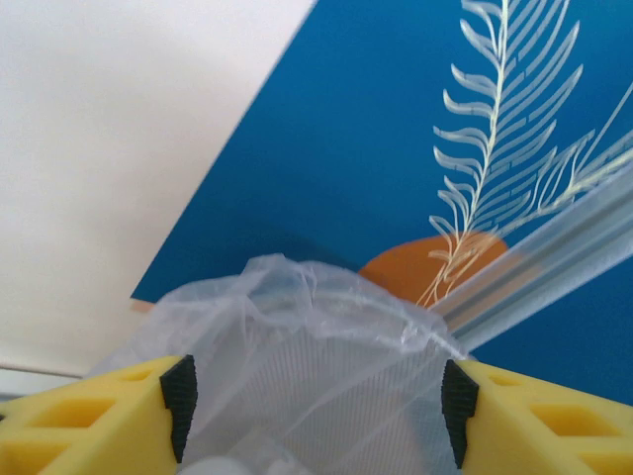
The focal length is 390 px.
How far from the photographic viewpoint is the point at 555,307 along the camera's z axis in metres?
0.321

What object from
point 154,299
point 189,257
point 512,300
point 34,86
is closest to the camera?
point 34,86

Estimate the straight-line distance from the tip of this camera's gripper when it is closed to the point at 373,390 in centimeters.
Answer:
18.1

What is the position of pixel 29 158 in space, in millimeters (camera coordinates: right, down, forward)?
(-151, -42, 203)

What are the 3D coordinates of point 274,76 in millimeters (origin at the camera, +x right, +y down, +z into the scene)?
(-20, -80, 192)

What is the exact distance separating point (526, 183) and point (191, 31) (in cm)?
23.6

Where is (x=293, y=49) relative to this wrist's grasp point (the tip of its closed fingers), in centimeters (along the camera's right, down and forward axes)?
(-1.1, -12.3, 9.0)

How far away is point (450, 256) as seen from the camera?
0.323 metres

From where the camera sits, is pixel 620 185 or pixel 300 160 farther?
pixel 620 185

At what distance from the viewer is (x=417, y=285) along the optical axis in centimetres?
34.7

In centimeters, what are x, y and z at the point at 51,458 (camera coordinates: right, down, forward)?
(-4.0, 3.3, 5.8)

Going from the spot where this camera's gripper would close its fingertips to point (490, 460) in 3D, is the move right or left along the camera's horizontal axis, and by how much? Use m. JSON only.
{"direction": "right", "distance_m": 0.031}

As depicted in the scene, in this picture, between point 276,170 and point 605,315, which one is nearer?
point 276,170

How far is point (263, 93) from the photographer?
0.197 m

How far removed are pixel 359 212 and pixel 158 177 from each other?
0.428ft

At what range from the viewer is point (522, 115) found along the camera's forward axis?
23.1cm

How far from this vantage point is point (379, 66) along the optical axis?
196 mm

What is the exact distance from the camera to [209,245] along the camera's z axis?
27.1 cm

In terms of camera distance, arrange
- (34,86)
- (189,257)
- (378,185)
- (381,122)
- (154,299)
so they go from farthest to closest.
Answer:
(154,299), (189,257), (378,185), (381,122), (34,86)

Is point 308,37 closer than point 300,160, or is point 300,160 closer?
point 308,37

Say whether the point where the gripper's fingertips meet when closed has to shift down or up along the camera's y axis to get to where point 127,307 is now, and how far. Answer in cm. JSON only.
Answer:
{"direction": "down", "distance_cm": 2.1}

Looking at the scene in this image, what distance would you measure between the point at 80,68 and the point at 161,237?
0.372 ft

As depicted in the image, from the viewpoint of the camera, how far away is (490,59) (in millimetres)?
203

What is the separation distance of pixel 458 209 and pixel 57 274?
287 millimetres

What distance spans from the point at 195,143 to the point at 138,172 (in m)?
0.038

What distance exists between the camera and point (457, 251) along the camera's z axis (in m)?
0.320

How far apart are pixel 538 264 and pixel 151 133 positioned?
30.3 centimetres
